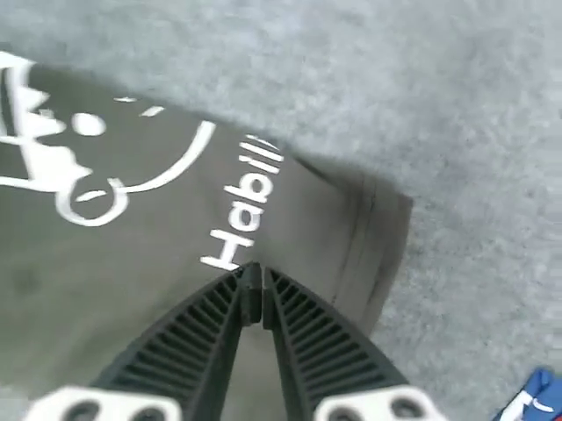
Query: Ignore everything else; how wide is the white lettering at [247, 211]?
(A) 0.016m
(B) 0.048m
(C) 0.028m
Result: (A)
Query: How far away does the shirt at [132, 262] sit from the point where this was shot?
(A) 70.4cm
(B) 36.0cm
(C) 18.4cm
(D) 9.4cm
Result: (C)
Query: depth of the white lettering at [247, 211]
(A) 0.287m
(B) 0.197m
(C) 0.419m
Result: (B)
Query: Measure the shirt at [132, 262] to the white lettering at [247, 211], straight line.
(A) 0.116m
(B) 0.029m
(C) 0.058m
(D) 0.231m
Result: (C)
